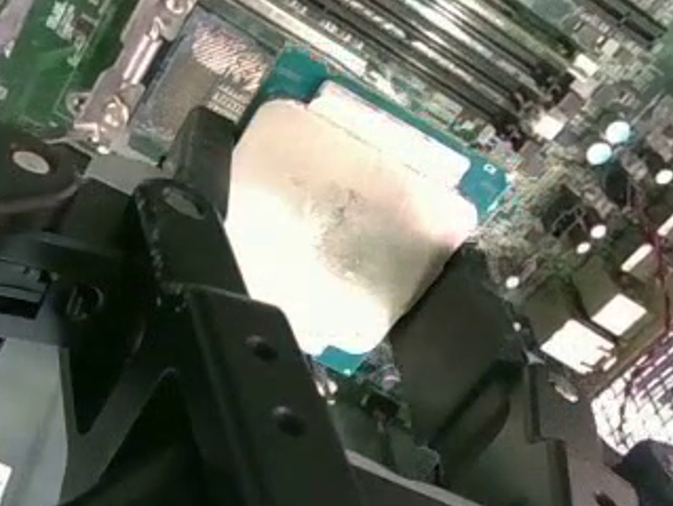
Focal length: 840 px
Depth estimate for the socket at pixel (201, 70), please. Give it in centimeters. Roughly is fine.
Somewhere near 28 centimeters.
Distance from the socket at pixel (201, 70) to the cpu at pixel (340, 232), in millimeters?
I get 155 millimeters.
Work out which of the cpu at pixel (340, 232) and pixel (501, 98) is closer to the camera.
The cpu at pixel (340, 232) sits closer.
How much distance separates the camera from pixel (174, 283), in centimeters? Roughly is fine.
About 9 centimeters from the camera.
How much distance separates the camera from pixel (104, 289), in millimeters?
The depth is 104 millimeters.
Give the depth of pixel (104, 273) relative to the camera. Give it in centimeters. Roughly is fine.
I'd estimate 10 centimeters.
